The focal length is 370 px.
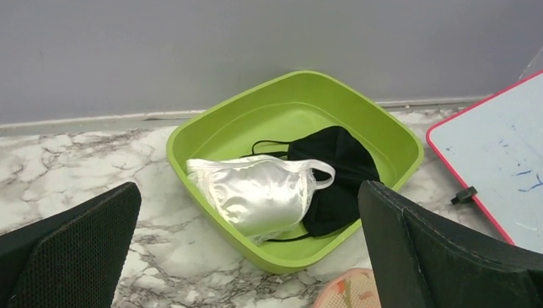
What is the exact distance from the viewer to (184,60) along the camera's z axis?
59.6 cm

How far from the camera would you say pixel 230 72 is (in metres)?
0.640

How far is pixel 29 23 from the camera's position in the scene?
1.604 ft

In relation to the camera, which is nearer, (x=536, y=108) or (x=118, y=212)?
(x=118, y=212)

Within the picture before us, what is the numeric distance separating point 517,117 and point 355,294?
1.420ft

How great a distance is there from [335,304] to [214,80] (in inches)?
16.23

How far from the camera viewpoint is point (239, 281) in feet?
1.543

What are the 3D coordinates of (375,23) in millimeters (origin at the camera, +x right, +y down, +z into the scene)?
(184, -231, 639)

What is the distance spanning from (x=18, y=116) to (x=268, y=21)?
0.440 m

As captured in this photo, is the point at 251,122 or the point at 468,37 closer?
the point at 251,122

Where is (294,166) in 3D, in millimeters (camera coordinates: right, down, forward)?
(33, 18, 533)

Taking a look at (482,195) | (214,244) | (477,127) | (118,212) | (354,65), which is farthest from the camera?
(354,65)

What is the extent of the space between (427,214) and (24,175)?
58.3 centimetres

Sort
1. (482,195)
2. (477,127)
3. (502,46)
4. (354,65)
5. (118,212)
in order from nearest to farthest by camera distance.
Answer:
(118,212)
(482,195)
(477,127)
(354,65)
(502,46)

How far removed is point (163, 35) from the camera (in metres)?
0.555

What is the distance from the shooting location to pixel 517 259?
7.1cm

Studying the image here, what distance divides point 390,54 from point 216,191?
1.474 feet

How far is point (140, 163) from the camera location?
1.878ft

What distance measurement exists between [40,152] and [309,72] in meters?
0.463

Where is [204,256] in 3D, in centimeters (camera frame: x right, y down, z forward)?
(-8.9, 13.6, 48.5)

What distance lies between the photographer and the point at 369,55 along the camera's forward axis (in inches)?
27.26

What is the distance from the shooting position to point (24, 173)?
0.527m
